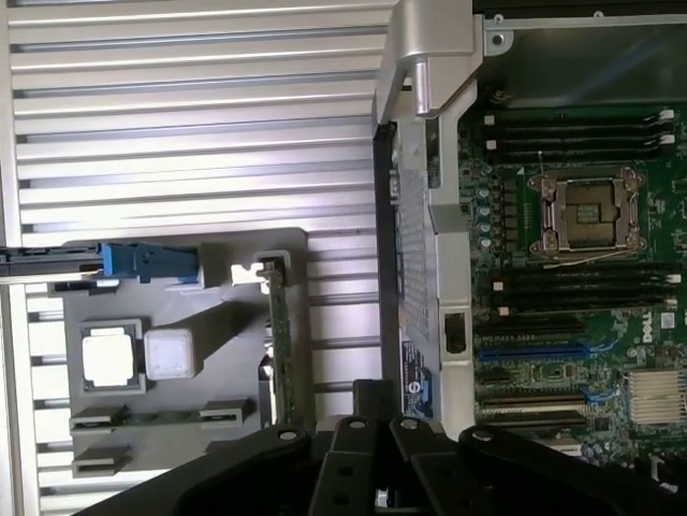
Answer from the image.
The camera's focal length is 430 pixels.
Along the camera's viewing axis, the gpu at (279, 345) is 12 inches out.
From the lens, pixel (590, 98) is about 13 inches away.
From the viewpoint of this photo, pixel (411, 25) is 8 inches away.
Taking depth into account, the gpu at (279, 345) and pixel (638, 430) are 13 inches apart.
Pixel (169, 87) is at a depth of 15 inches.
